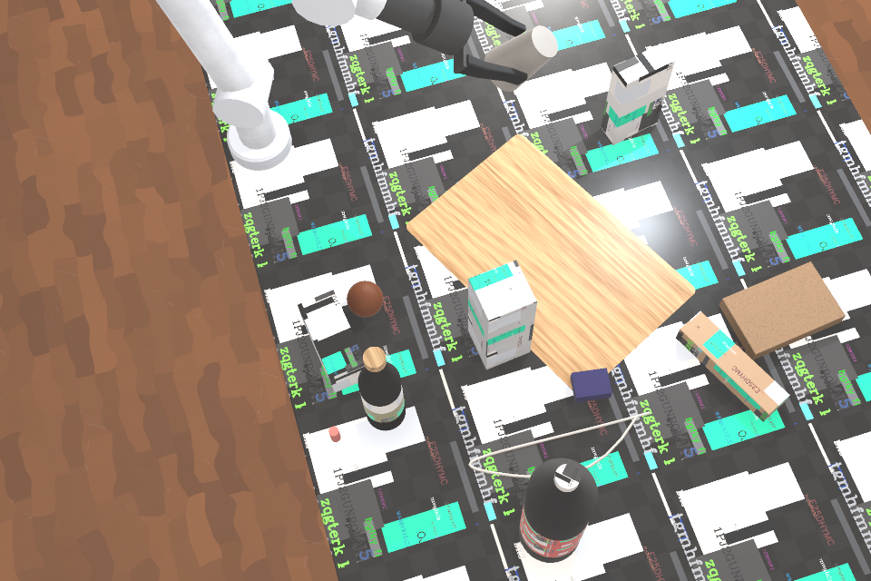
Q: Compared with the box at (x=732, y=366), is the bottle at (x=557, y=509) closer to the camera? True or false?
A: True
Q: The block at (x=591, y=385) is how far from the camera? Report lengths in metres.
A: Maybe 1.64m.
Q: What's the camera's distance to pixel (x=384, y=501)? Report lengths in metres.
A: Approximately 1.60m.
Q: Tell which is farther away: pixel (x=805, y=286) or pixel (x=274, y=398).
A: It's pixel (x=274, y=398).
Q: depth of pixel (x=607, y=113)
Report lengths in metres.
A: Somewhere near 1.79m.
